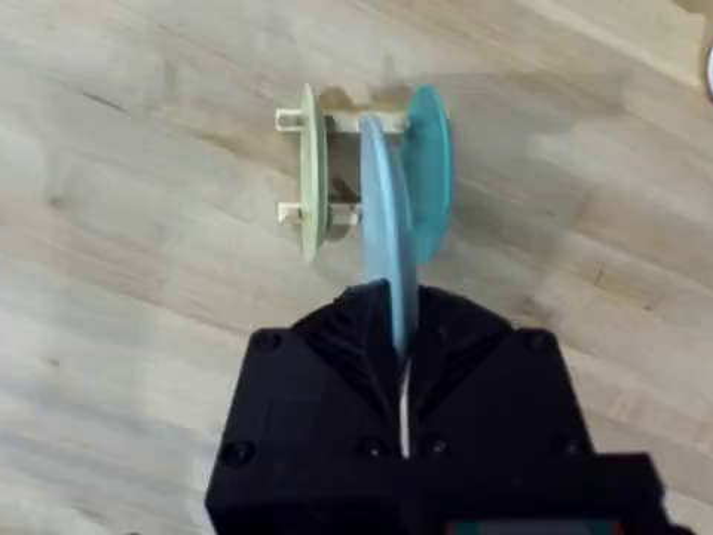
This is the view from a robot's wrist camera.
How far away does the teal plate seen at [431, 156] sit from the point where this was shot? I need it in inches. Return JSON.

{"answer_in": 13.1}

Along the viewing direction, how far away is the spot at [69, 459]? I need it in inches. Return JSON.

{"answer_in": 18.8}

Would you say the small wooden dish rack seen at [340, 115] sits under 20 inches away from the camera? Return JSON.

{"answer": true}

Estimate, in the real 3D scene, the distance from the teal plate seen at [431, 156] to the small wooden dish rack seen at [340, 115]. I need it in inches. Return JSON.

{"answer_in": 3.7}

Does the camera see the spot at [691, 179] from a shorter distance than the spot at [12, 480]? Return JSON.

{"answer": true}

